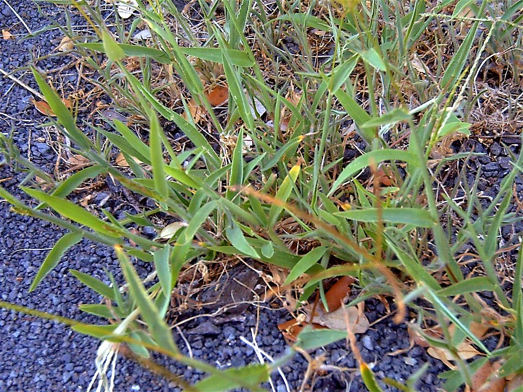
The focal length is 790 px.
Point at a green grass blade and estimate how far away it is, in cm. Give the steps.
Location: (146, 305)
Opposite edges: (115, 247), (172, 351)
Size in the image = sqrt((172 - 115)^2 + (351 - 247)^2) = 119 px
Real size: about 5.4 cm
Distance = focal length * real size / size in the image = 790 * 5.4 / 119 = 35.8 cm
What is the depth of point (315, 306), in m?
0.528
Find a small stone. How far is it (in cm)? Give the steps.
Location: (205, 329)
Opposite edges: (187, 331), (219, 329)
Size in the image = sqrt((219 - 187)^2 + (331 - 329)^2) = 32 px
Real size: about 2.2 cm
Distance = focal length * real size / size in the image = 790 * 2.2 / 32 = 54.3 cm
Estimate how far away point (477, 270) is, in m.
0.546
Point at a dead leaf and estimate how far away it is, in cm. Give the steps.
Location: (340, 319)
Opposite edges: (309, 314), (369, 323)
Size in the image = sqrt((369 - 309)^2 + (323 - 314)^2) = 61 px
Real size: about 4.1 cm
Distance = focal length * real size / size in the image = 790 * 4.1 / 61 = 53.1 cm
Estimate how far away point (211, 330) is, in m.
0.545
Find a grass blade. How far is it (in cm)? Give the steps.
Location: (55, 256)
Opposite edges: (29, 291), (75, 233)
Size in the image = sqrt((75 - 29)^2 + (291 - 233)^2) = 74 px
Real size: about 4.6 cm
Distance = focal length * real size / size in the image = 790 * 4.6 / 74 = 49.1 cm
